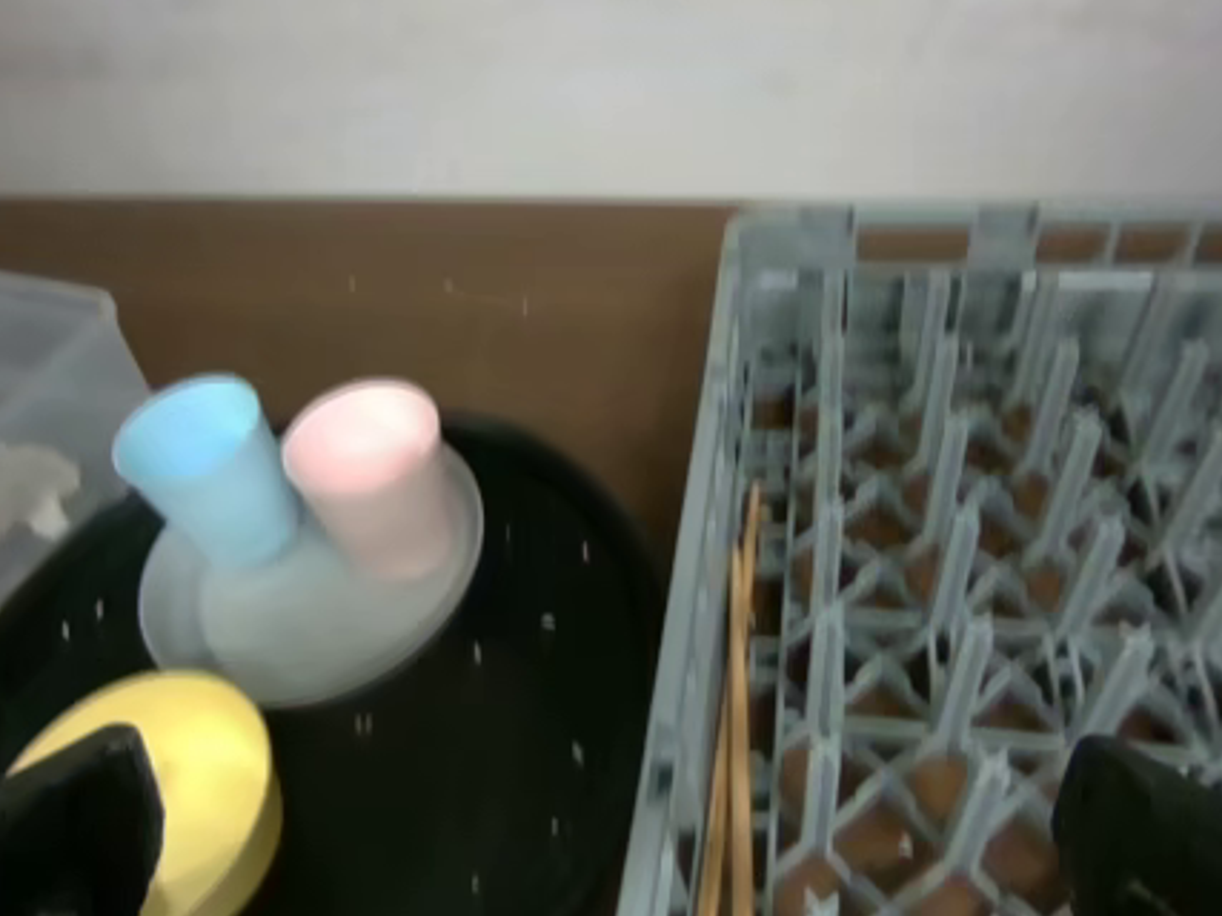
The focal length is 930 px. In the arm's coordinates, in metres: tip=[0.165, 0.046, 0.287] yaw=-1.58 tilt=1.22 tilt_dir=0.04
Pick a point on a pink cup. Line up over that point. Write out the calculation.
Pink cup: at (362, 442)
Where the gripper would land: below the image
Offset right in the image ≈ -0.149 m
Offset up in the image ≈ 0.287 m
Image right, in the arm's axes = (cos(yaw), sin(yaw)) = (cos(-1.58), sin(-1.58)) = (-0.009, -1.000)
Image up, in the arm's axes = (-sin(yaw), cos(yaw)) = (1.000, -0.009)
Move = offset right × image right + offset up × image up = -0.149 × (-0.009, -1.000) + 0.287 × (1.000, -0.009) = (0.288, 0.146) m
Goal = tip + move = (0.165, 0.046) + (0.288, 0.146) = (0.453, 0.192) m
Distance to move = √(0.288² + 0.146²) = 0.323 m
Lined up already (within 0.02 m)? 0.323 ≥ 0.02, so no
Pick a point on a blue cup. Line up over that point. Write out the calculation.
Blue cup: at (196, 456)
Where the gripper would land: below the image
Offset right in the image ≈ -0.245 m
Offset up in the image ≈ 0.298 m
Image right, in the arm's axes = (cos(yaw), sin(yaw)) = (cos(-1.58), sin(-1.58)) = (-0.009, -1.000)
Image up, in the arm's axes = (-sin(yaw), cos(yaw)) = (1.000, -0.009)
Move = offset right × image right + offset up × image up = -0.245 × (-0.009, -1.000) + 0.298 × (1.000, -0.009) = (0.300, 0.242) m
Goal = tip + move = (0.165, 0.046) + (0.300, 0.242) = (0.465, 0.288) m
Distance to move = √(0.300² + 0.242²) = 0.385 m
Lined up already (within 0.02 m)? 0.385 ≥ 0.02, so no
